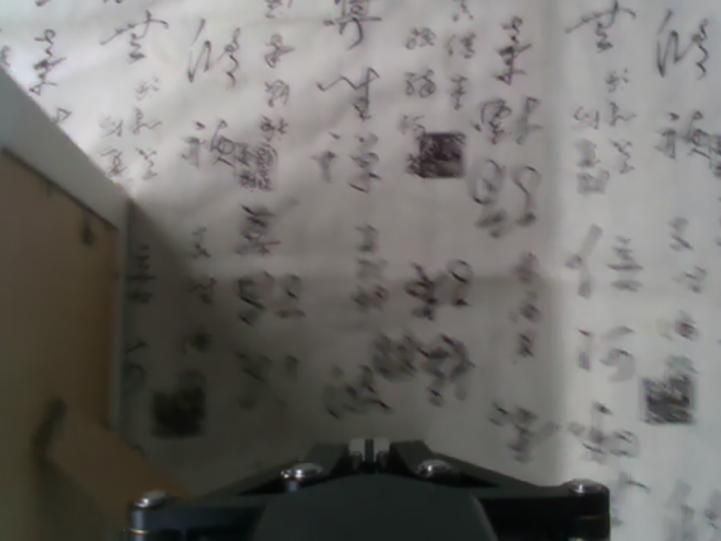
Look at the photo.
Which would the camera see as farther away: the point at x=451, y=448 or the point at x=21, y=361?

The point at x=451, y=448

